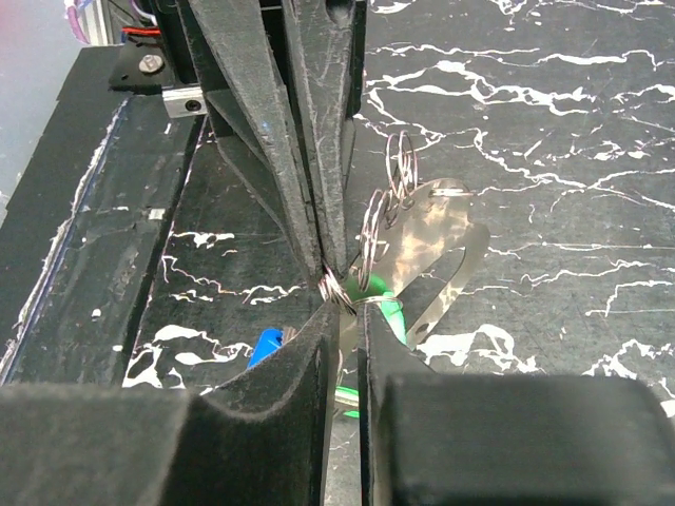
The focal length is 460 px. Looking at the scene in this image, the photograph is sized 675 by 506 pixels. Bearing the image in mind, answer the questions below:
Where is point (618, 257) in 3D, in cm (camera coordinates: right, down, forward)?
(16.3, 0.3, 25.4)

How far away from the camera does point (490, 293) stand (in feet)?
0.837

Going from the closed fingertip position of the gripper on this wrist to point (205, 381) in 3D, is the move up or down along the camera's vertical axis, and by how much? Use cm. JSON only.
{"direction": "down", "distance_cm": 5.1}

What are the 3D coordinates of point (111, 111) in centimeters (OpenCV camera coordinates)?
(-17.7, -11.2, 37.2)

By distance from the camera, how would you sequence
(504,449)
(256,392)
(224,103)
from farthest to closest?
(224,103)
(256,392)
(504,449)

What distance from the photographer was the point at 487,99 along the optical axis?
32.5cm

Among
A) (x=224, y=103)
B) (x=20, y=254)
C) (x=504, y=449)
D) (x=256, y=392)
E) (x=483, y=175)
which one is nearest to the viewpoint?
(x=504, y=449)

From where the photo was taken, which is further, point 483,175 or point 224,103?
point 483,175

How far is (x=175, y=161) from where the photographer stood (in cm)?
34.1

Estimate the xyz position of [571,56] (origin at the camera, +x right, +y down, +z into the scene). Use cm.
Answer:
(17.7, -14.9, 33.4)

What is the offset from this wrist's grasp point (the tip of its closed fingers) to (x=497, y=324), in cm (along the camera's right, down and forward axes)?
(8.5, 2.0, 9.7)

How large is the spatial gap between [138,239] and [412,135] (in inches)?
7.81

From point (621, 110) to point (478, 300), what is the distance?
0.180m

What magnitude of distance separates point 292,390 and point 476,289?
200 mm

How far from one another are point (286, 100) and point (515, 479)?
4.82 inches

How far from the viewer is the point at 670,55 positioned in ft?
1.053

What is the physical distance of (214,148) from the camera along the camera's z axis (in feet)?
1.112

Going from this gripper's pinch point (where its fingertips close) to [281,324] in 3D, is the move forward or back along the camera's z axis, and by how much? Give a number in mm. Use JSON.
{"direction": "forward", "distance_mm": 117}

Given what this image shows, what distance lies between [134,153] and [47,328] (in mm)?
137

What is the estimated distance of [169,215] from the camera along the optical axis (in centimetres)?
31.8

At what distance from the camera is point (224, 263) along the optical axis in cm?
29.1

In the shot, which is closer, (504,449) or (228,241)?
(504,449)

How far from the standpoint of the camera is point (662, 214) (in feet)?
0.861

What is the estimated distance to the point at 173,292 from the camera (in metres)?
0.286

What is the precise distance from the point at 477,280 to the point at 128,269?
0.218 meters

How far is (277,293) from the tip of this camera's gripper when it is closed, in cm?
13.2

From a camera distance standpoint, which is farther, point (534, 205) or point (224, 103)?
point (534, 205)
